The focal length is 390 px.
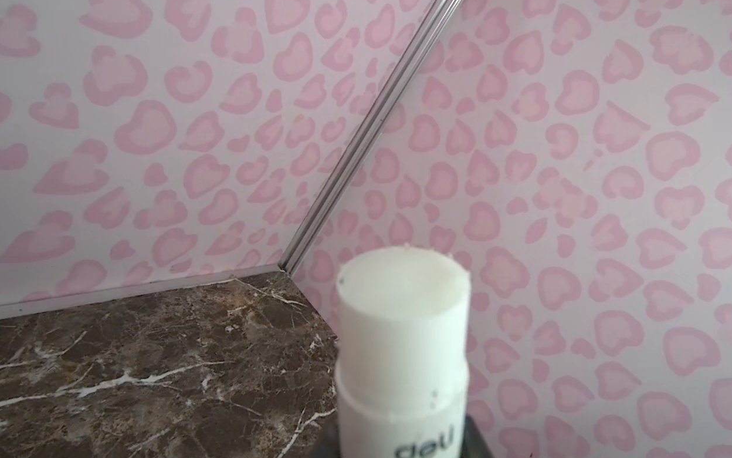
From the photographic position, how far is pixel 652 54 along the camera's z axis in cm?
58.2

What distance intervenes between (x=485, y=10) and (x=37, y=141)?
696mm

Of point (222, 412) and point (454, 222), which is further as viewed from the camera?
point (454, 222)

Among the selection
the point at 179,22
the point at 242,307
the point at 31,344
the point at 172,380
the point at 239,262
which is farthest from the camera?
the point at 239,262

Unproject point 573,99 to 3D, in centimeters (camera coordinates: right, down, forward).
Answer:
(35.8, -20.8, 64.2)

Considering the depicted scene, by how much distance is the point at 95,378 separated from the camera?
1.658 feet

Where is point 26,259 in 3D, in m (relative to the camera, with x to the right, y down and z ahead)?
(-0.409, 0.033, 0.515)

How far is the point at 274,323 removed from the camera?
74.9 cm

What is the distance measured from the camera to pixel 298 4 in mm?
546

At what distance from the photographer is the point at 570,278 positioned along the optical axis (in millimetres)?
655

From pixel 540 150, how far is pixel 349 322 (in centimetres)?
69.9

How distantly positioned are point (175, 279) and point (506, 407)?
629 millimetres

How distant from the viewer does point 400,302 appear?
6.4cm

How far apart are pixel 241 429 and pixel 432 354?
1.879 feet

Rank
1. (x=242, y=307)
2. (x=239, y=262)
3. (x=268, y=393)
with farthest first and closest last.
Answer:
(x=239, y=262) → (x=242, y=307) → (x=268, y=393)

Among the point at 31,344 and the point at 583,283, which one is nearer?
the point at 31,344

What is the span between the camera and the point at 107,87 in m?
0.455

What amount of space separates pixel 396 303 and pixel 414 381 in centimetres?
1.2

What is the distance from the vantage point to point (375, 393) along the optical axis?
0.213ft

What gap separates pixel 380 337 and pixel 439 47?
0.791 metres

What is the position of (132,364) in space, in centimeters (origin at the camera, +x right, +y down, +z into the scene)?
(-29.8, 16.3, 54.3)

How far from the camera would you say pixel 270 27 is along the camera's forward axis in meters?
0.540

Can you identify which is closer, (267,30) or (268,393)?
(267,30)
